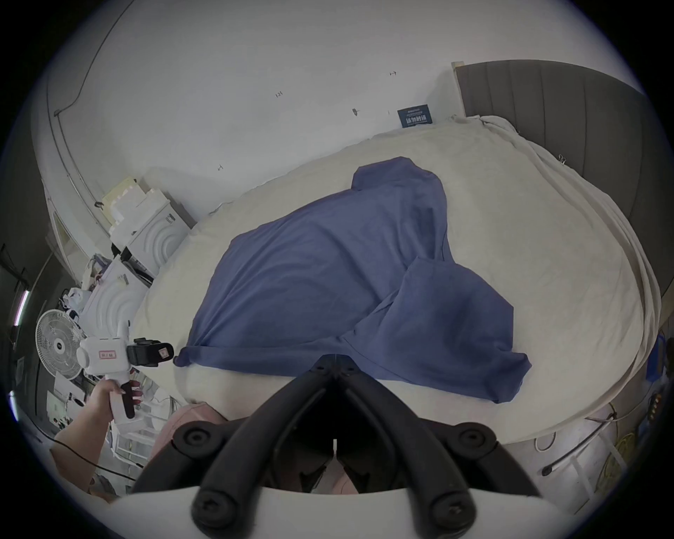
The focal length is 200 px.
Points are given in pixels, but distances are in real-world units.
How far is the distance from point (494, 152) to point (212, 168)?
1.603 metres

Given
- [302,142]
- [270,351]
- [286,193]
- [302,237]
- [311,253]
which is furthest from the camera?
[302,142]

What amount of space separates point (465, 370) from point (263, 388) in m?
0.274

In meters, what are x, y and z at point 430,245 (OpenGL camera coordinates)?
(0.147, 0.039, -0.291)

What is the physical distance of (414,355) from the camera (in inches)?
7.88

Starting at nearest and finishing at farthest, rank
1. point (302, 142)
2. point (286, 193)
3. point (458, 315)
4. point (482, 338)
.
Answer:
point (482, 338), point (458, 315), point (286, 193), point (302, 142)

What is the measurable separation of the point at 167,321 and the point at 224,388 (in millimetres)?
455

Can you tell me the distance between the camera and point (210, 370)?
313mm

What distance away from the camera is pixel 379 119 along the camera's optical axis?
87.0 centimetres

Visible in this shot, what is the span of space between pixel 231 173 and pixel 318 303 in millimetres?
1336

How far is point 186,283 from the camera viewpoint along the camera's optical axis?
0.623 meters

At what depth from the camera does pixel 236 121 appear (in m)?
0.902

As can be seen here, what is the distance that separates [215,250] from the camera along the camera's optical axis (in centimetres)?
67.5

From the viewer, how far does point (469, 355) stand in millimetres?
173

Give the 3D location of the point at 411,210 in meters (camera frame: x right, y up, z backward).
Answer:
(0.141, 0.112, -0.350)

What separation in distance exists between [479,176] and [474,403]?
437 mm

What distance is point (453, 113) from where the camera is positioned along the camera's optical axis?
0.754m

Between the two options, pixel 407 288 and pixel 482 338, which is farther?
pixel 407 288

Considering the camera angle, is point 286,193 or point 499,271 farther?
point 286,193

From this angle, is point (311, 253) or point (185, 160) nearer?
point (311, 253)

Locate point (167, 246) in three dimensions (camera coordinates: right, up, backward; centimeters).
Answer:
(-132.6, 17.9, -118.3)

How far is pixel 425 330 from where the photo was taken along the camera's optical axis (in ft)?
0.689

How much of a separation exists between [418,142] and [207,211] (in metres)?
1.644
